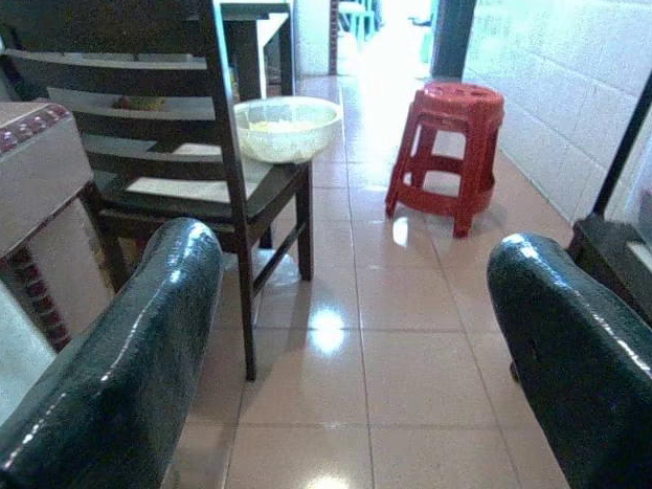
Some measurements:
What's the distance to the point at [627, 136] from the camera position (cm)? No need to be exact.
It's roughly 85 centimeters from the lens.
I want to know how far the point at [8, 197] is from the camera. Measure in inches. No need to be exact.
The depth is 13 inches.
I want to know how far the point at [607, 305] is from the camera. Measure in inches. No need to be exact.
It's about 3 inches away.
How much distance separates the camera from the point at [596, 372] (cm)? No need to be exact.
Estimated at 6 centimeters.
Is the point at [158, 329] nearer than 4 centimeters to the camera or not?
No.
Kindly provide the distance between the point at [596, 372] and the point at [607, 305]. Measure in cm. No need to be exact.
1 centimeter or so.
